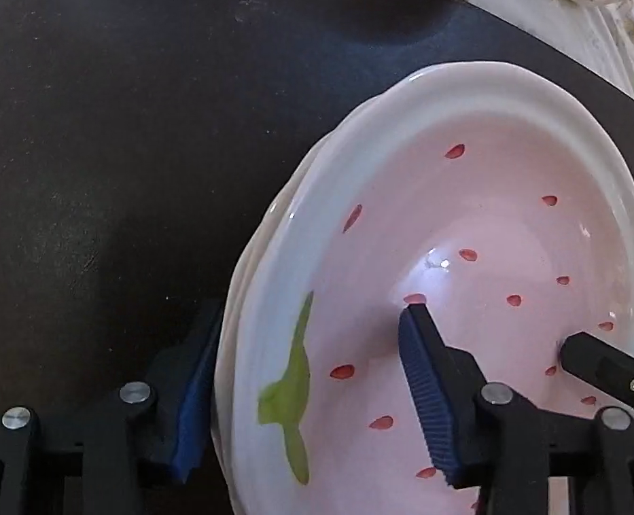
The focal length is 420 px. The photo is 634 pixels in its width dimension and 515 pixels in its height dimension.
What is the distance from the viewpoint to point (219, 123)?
12.9cm

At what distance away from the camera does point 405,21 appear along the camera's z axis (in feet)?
0.52

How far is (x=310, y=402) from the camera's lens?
11.4 centimetres

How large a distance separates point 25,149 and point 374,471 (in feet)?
0.49

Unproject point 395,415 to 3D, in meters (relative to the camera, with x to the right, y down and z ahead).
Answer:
(0.026, 0.052, 0.129)

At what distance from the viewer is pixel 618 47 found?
24.2 cm

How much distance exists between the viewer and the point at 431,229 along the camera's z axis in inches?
5.22

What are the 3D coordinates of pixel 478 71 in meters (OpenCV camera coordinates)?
(0.049, -0.055, 0.110)

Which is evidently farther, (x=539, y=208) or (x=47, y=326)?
(x=539, y=208)

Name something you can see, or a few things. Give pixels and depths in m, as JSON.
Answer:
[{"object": "dark leather mat", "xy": [94, 151], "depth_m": 0.113}, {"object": "pink strawberry-patterned ceramic plates", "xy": [482, 206], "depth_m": 0.140}]

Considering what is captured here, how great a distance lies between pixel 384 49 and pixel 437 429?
5.54 inches

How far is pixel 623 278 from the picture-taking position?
0.512 feet

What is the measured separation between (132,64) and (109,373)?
0.325 feet

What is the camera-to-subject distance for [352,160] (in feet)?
0.32

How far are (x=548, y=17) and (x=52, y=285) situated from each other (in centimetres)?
29.5

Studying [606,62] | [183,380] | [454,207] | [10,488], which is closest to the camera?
[10,488]

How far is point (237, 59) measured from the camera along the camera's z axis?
5.15 inches

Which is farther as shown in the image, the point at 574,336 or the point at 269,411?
the point at 574,336
